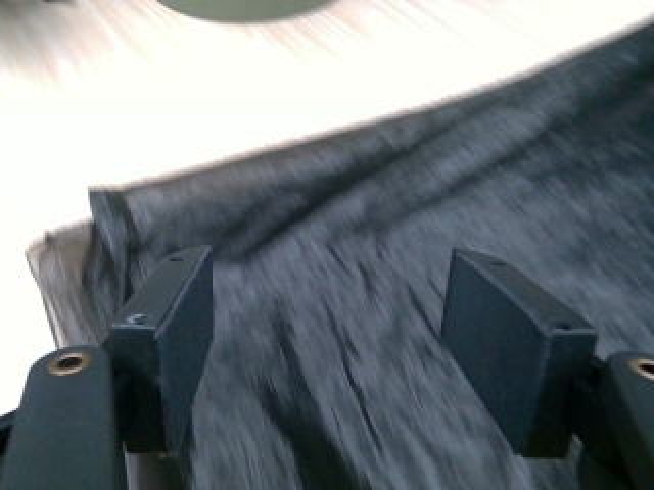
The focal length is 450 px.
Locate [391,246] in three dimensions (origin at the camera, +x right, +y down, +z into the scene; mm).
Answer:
(28, 0, 199)

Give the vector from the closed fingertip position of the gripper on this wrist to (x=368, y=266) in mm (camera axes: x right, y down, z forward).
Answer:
(19, 3, 80)

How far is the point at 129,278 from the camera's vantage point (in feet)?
0.588

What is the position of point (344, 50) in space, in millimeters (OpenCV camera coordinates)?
(10, -122, 278)

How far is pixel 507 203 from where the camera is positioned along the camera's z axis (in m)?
0.218

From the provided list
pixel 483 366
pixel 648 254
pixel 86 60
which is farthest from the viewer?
pixel 86 60

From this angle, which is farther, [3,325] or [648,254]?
[648,254]

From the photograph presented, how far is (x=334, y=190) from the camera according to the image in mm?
215

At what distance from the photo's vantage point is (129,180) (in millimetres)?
208

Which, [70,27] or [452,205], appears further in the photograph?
[70,27]

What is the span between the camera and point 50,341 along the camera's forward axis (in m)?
0.161

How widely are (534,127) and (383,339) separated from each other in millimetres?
153

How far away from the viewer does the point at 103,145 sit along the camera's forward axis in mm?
219

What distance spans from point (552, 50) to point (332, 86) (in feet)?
0.480

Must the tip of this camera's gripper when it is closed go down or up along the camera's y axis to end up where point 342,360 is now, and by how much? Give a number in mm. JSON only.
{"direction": "down", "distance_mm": 37}

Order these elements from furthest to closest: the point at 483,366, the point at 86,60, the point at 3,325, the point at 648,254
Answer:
the point at 86,60, the point at 648,254, the point at 3,325, the point at 483,366

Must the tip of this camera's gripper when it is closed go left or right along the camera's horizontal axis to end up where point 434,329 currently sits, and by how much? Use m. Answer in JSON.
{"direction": "right", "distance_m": 0.043}

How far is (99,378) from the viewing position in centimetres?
6.0

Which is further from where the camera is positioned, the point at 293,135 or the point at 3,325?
the point at 293,135

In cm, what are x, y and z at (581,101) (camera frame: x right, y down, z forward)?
(14.3, -8.2, 26.5)

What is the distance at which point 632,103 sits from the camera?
0.267m

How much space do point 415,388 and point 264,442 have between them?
0.057 m

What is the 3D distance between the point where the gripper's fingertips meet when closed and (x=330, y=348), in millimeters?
67

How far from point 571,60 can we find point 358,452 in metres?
0.267

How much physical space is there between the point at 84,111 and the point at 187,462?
0.193 m

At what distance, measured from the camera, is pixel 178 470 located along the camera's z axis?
0.450 ft

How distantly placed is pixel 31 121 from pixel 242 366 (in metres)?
0.181
